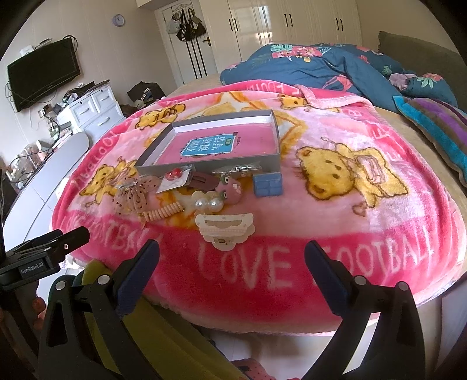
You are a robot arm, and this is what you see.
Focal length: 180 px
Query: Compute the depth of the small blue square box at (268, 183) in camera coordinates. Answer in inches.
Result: Close to 10.2 in.
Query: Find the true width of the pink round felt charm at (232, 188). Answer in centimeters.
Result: About 3.9 cm across.
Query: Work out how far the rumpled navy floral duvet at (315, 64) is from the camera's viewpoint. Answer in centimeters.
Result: That's 51.8 cm.
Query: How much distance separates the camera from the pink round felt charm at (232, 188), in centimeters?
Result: Around 26.3 cm.
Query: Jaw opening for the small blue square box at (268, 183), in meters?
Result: My estimate is 0.043 m.
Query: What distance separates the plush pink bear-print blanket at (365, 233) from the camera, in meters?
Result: Roughly 0.189 m.
